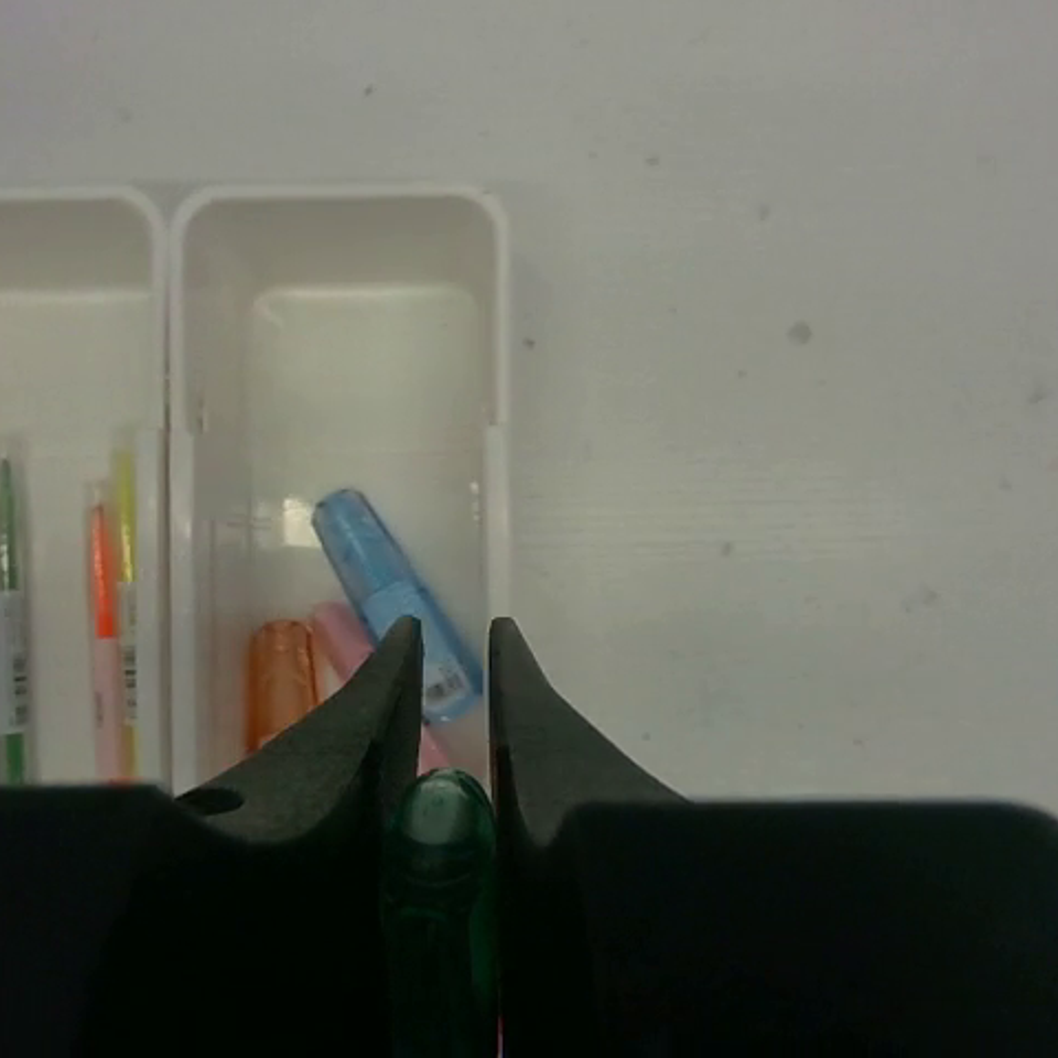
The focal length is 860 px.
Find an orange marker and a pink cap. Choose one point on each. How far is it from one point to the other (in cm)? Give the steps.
Orange marker: pixel (278, 684), depth ≈ 28.5 cm
Pink cap: pixel (338, 629), depth ≈ 28.8 cm
Difference in the image plane ≈ 2.6 cm
Depth difference = 28.8 − 28.5 = 0.3 cm
Total distance = √(difference in the image plane² + depth difference²) = √(2.6² + 0.3²) = 2.6 cm
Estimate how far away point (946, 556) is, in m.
0.306
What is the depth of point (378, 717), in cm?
10.0
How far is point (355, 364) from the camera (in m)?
0.302
